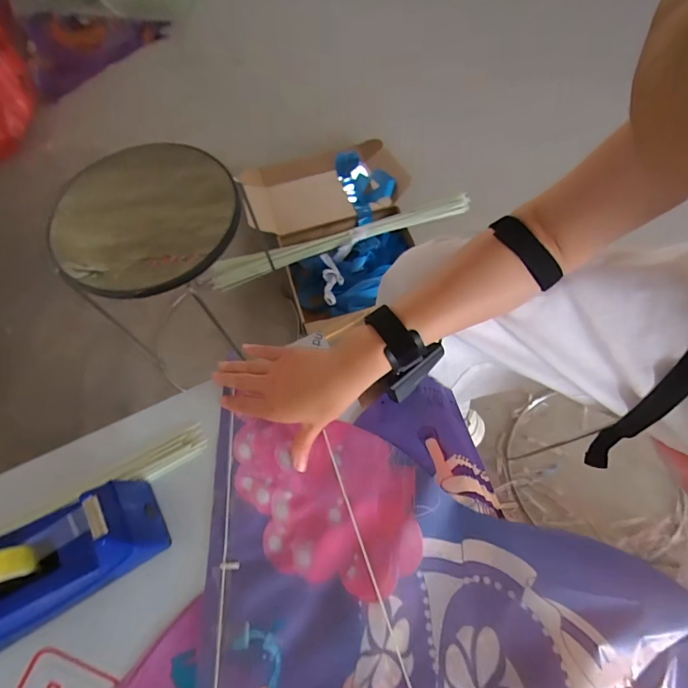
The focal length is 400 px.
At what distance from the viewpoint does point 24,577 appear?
1.012ft

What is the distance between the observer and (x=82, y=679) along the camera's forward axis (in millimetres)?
354

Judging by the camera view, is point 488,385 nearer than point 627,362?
No

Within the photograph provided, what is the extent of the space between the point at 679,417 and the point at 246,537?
43.9 cm

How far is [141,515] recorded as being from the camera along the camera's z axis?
1.193 feet

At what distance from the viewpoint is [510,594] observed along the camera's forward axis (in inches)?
14.21

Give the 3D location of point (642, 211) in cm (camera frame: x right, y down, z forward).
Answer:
(20.9, -9.2, 28.1)

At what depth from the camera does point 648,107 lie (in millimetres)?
236

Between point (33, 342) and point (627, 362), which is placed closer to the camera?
point (627, 362)

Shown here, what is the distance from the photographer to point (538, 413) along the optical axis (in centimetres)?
87.9

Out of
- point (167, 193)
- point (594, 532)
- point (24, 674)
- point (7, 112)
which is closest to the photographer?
point (24, 674)

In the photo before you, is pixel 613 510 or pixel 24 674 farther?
pixel 613 510

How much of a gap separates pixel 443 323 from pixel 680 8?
0.779ft

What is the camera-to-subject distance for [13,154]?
1.371 meters

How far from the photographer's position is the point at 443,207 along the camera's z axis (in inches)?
41.65

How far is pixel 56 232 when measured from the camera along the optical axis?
1.970 ft

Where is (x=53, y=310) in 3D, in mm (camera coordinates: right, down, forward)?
(-788, -91, 1090)

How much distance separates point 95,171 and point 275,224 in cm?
67.2

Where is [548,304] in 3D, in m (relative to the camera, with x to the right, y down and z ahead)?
(0.200, -0.038, 0.392)

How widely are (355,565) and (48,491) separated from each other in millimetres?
321

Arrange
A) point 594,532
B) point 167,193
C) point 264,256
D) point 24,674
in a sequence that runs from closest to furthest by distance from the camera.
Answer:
point 24,674, point 167,193, point 594,532, point 264,256

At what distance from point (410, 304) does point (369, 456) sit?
0.164 meters

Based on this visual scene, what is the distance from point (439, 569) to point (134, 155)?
0.758 m
